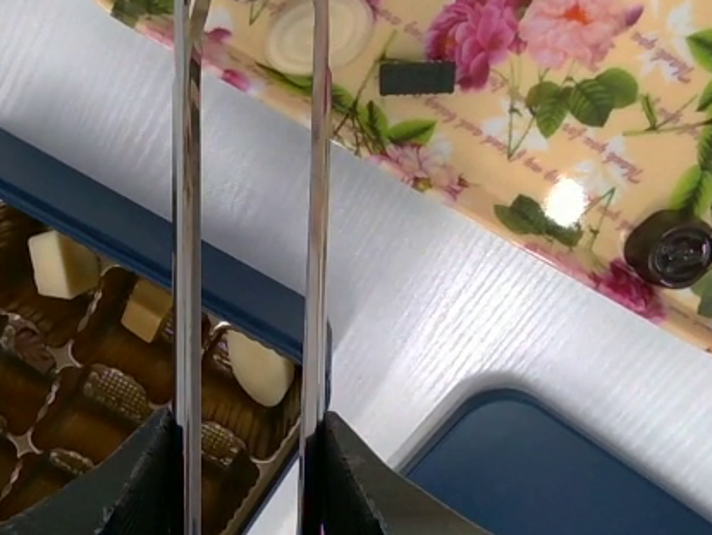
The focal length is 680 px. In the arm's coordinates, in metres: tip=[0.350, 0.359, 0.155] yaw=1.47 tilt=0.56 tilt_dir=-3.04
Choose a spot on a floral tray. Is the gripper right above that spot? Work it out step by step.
Floral tray: at (628, 59)
Going straight down, the gripper lands at: (285, 304)
Offset right in the picture ≈ 0.113 m
Offset up in the picture ≈ 0.085 m
Picture right, in the arm's axes = (cos(yaw), sin(yaw)) = (cos(1.47), sin(1.47)) = (0.101, 0.995)
Picture up, in the arm's axes = (-sin(yaw), cos(yaw)) = (-0.995, 0.101)
Move = offset right × picture right + offset up × picture up = 0.113 × (0.101, 0.995) + 0.085 × (-0.995, 0.101) = (-0.073, 0.121) m
New position = tip + move = (0.350, 0.359) + (-0.073, 0.121) = (0.277, 0.480) m
Distance to move = √((-0.073)² + 0.121²) = 0.141 m
Lined up (within 0.02 m)? 0.141 ≥ 0.02, so no
